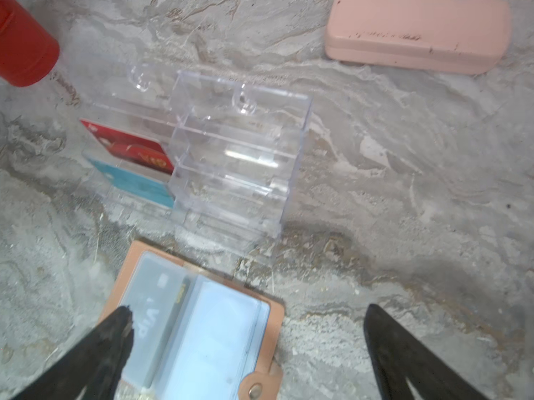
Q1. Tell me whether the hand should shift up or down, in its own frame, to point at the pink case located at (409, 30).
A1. Up

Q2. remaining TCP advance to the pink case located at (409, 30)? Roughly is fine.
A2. 22 cm

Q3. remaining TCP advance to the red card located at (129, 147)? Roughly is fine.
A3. 15 cm

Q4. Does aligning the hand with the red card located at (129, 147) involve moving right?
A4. No

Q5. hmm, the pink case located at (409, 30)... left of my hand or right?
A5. Right

